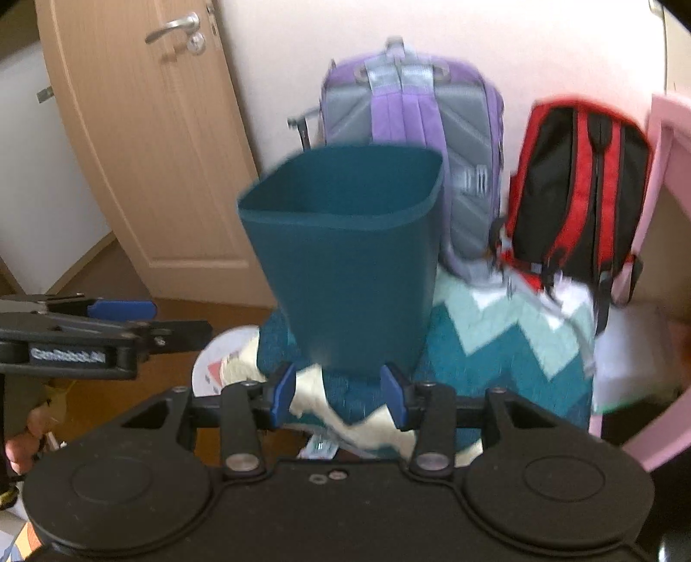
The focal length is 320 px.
(1) Find the depth of point x=258, y=145. Use mm. Answer in JSON.
Solution: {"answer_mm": 836}
(2) Taking 900 mm as the threshold, is point x=121, y=273 beyond it from the camera? Answer in JSON.
Solution: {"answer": true}
(3) Point x=362, y=272 and point x=226, y=51: which one is nearer to the camera? Answer in JSON.
Solution: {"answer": "point x=362, y=272"}
(4) Length of the straight line joining point x=589, y=343 and point x=229, y=321? Use mm. Answer in JSON.
Solution: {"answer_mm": 1139}
(5) Pick the nearer of point x=355, y=115 and point x=229, y=321. Answer in JSON.
Solution: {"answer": "point x=355, y=115"}
